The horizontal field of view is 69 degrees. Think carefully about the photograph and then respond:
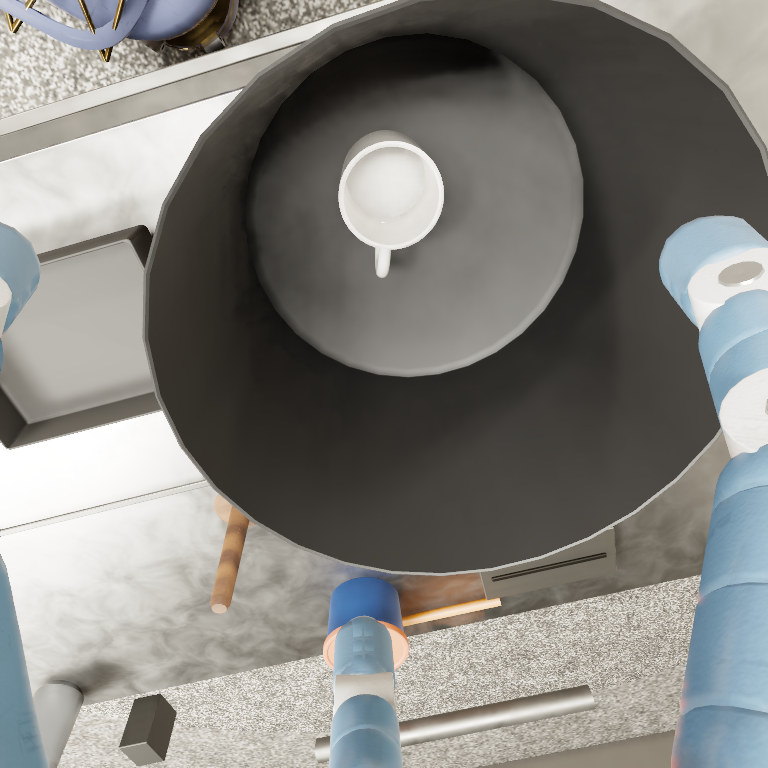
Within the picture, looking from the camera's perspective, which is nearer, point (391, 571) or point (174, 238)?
point (174, 238)

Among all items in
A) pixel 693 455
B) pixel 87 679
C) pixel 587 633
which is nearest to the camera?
pixel 693 455

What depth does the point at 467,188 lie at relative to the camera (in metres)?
0.537

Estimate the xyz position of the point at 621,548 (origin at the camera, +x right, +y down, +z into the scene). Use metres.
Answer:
(0.353, 0.244, 0.826)

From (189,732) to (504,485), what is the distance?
2.544 metres

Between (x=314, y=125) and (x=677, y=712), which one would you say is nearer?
(x=314, y=125)

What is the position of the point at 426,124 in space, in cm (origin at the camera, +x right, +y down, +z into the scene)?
(3.9, -23.6, 50.6)

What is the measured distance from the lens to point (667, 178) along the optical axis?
0.380m

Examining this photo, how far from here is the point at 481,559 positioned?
0.421 meters

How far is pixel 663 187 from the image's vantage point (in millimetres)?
390

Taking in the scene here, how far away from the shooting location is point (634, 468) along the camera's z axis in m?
0.409

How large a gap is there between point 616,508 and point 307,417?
0.267 meters

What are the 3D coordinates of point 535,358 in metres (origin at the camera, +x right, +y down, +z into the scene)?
(0.156, -0.026, 0.573)

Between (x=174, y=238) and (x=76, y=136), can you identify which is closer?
(x=174, y=238)

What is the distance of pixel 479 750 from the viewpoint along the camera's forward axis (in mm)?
2602

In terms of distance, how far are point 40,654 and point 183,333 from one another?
80.5 cm

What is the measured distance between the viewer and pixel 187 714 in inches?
90.88

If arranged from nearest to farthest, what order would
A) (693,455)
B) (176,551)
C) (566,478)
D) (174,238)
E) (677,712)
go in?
(174,238), (693,455), (566,478), (176,551), (677,712)

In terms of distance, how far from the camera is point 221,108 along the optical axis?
49.5 cm

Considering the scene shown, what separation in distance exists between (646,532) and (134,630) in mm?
787

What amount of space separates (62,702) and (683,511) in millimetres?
995

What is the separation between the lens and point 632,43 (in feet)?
0.881

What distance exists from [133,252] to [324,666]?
205.4cm
